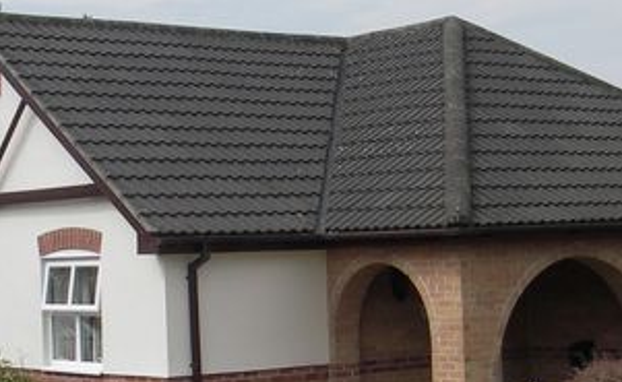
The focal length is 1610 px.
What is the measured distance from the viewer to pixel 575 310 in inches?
834

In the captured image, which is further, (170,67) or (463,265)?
(170,67)

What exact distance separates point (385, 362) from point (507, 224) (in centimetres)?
312

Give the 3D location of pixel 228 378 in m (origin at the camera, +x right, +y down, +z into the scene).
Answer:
(-0.95, 2.16, 18.52)

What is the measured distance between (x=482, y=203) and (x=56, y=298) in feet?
18.5

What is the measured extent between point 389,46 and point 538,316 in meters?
4.36

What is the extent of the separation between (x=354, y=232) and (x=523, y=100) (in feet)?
11.6

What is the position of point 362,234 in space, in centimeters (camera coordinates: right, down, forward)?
(59, 50, 1852)

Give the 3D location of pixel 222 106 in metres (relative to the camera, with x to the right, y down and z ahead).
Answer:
(-1.15, -1.10, 20.97)

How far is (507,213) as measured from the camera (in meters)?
18.0

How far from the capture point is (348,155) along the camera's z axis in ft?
67.4

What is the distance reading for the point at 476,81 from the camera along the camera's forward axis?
821 inches

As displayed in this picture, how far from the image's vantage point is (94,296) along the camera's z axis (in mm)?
19515

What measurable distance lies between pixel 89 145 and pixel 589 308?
687cm

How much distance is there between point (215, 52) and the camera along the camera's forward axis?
22.2 meters

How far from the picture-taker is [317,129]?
21.3 m

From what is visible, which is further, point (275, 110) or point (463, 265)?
point (275, 110)

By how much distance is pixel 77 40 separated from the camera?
2108 centimetres

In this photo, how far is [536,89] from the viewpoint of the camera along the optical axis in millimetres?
21223

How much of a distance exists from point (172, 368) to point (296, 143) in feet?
12.9
